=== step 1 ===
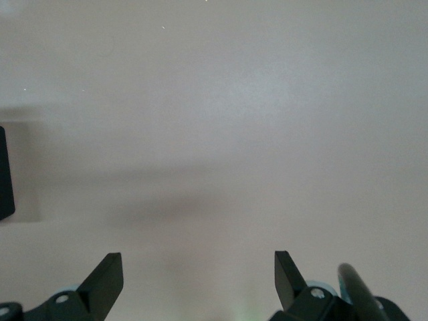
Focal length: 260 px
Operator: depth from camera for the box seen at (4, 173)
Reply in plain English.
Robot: Close to 61.4 cm.
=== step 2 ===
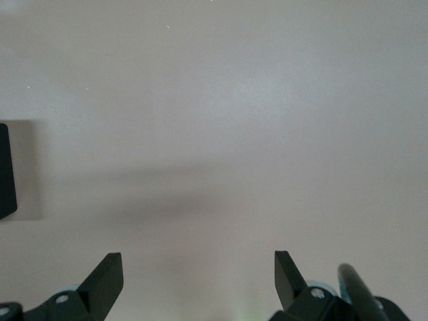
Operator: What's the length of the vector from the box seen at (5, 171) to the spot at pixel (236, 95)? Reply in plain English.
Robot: ~57.1 cm
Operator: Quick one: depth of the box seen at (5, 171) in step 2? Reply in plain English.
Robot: Somewhere near 60.4 cm.
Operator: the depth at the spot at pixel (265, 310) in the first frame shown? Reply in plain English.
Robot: Roughly 68.7 cm from the viewpoint.
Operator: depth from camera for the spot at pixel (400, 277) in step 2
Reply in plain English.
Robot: The camera is 66.7 cm from the spot at pixel (400, 277) in step 2.
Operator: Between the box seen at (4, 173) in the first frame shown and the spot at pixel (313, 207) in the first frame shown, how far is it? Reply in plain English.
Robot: Around 75.5 cm, point to point.
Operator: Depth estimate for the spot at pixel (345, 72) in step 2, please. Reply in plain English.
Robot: I'd estimate 59.7 cm.
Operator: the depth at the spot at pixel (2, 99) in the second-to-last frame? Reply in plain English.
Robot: It's 61.5 cm away.
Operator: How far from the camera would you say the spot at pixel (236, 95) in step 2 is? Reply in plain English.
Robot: It's roughly 60.8 cm from the lens.
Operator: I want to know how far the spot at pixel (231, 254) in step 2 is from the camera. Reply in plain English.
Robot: Around 66.4 cm.
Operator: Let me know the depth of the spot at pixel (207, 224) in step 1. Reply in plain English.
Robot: Around 65.4 cm.
